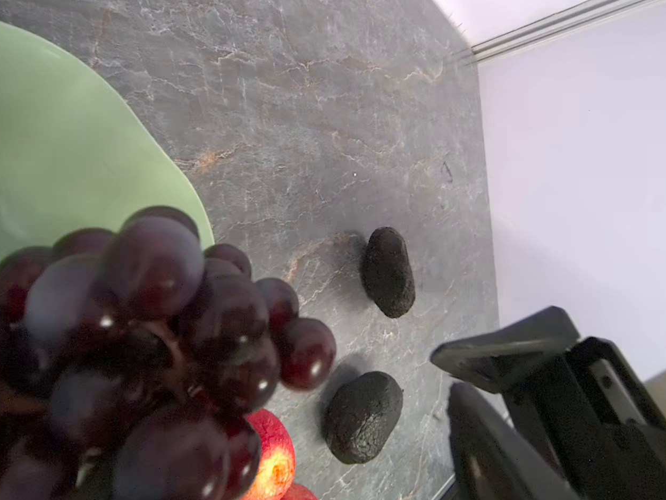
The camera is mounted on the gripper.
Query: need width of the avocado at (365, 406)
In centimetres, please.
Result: 5.5cm.
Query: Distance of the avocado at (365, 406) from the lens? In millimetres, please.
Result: 302mm.
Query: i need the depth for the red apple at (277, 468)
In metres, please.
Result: 0.217m.
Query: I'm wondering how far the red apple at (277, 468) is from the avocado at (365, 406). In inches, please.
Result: 4.3in.
